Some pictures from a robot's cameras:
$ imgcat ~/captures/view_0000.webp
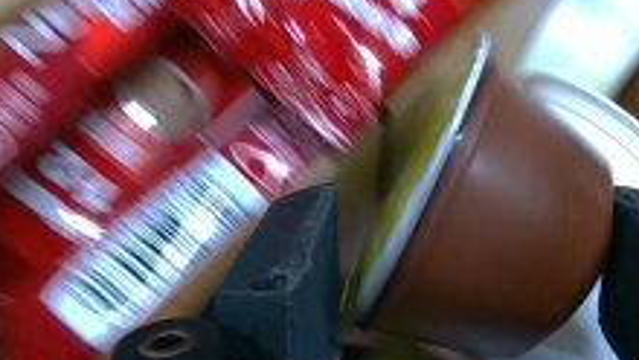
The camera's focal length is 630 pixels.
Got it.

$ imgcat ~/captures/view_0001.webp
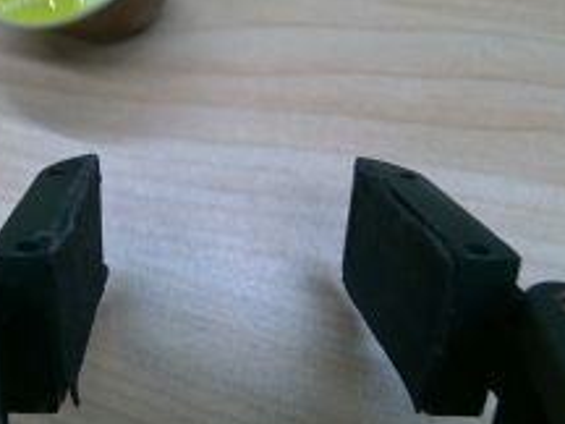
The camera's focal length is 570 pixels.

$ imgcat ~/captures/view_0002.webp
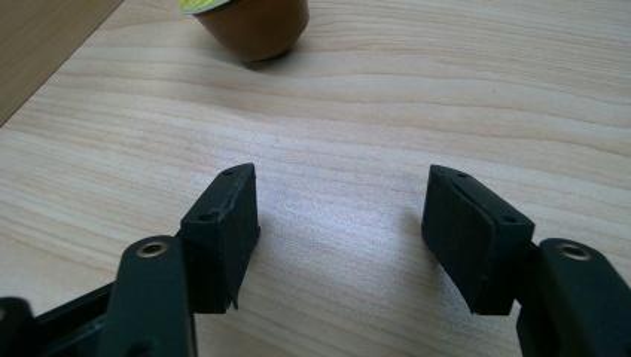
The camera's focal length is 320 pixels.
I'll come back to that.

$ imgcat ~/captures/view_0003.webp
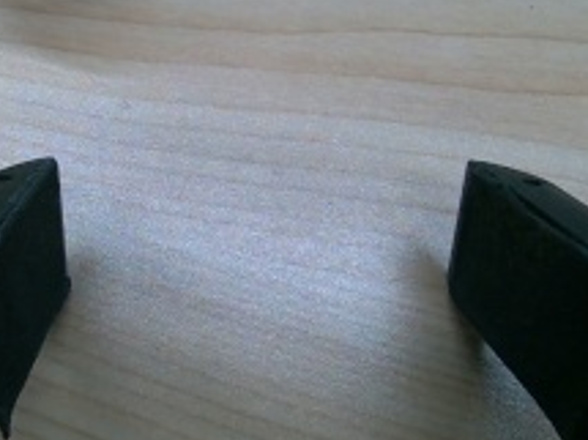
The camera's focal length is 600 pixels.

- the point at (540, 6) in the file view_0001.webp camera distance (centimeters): 16
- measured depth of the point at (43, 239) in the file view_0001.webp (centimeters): 7
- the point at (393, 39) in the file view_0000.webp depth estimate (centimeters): 11
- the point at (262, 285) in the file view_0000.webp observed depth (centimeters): 7
